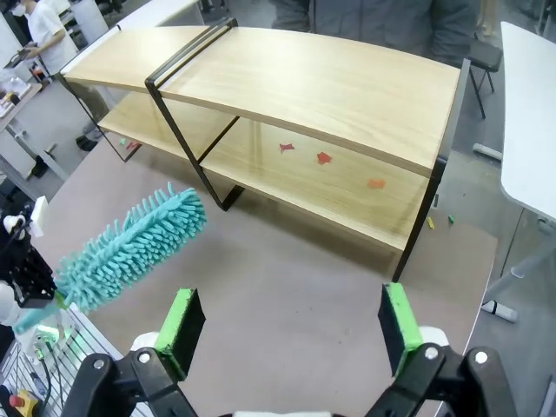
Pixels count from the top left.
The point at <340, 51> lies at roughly 40 cm from the camera.
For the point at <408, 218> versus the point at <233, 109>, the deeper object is the point at <408, 218>.
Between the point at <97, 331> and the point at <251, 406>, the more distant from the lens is the point at <97, 331>.
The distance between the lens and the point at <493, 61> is 145 cm.
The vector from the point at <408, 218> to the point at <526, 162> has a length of 51 cm.
